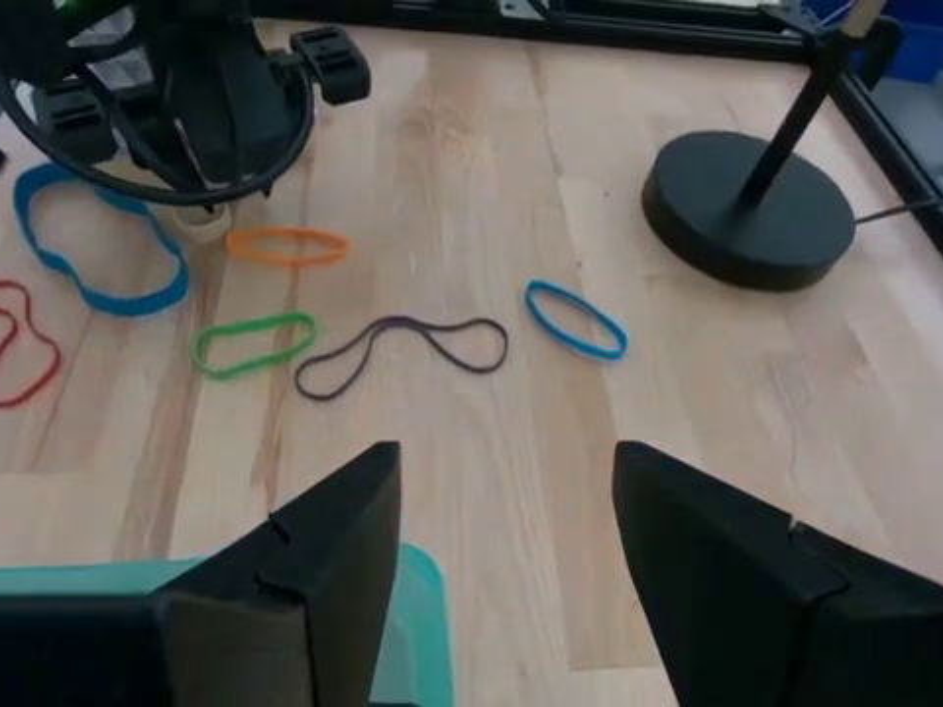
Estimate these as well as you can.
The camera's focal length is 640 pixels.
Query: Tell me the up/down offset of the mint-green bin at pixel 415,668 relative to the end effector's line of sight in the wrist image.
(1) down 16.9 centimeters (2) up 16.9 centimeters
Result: 1
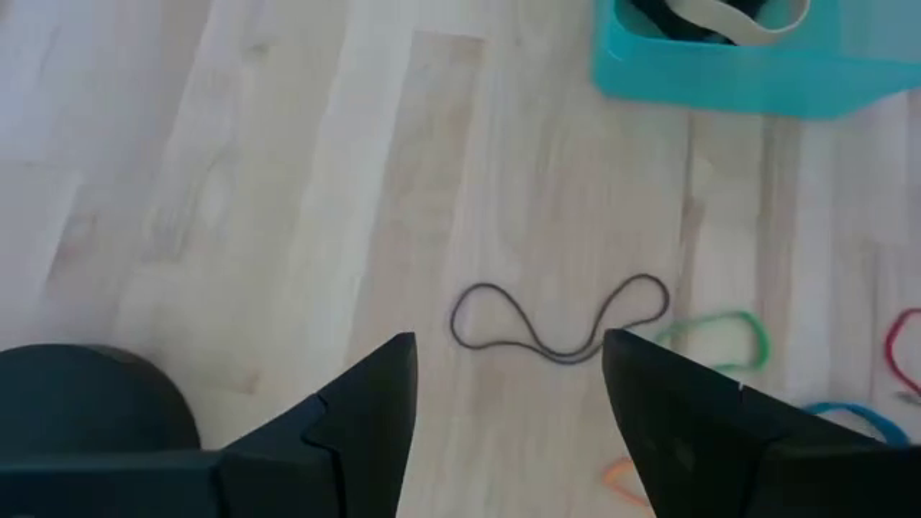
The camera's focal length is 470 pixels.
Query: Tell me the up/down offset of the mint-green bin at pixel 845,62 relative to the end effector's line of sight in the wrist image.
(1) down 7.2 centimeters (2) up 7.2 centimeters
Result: 2
